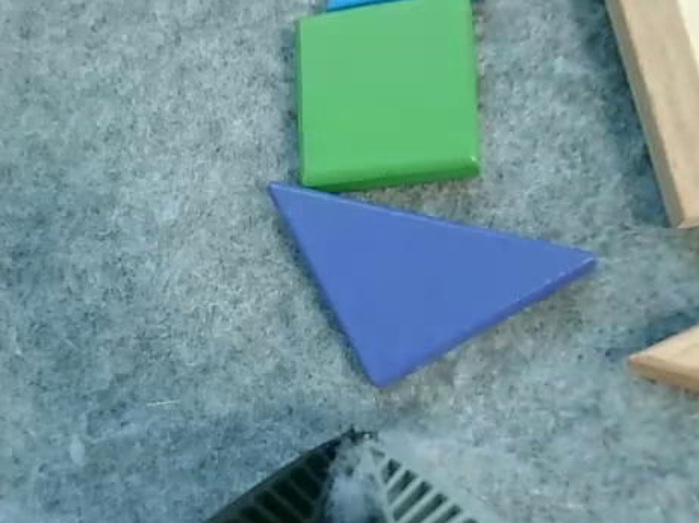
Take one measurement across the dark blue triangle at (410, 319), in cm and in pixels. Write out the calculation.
Physical span: about 3.1 cm
Opposite edges: (397, 380), (433, 219)
Apparent span = sqrt((433 - 397)^2 + (380 - 219)^2) = 165 px
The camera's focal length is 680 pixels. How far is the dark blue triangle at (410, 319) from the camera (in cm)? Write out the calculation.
Depth = focal length * physical span / apparent span = 680 * 3.1 / 165 = 12.8 cm
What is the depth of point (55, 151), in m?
0.154
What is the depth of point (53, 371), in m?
0.149
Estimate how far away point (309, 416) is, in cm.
13.7
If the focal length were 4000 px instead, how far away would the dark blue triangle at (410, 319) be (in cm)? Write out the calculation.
Depth = focal length * physical span / apparent span = 4000 * 3.1 / 165 = 75.2 cm
